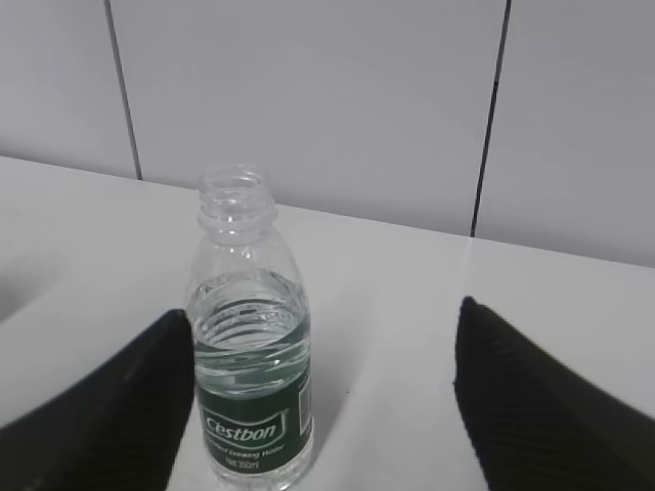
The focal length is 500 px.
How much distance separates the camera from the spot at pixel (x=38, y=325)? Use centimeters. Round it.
39 cm.
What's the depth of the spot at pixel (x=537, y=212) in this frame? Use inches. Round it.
19 in.
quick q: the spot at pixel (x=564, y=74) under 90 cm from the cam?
Yes.
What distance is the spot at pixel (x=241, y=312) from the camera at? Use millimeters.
221 mm.
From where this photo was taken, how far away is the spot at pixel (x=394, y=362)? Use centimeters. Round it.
35 cm.
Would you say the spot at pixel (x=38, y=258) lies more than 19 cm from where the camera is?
Yes.
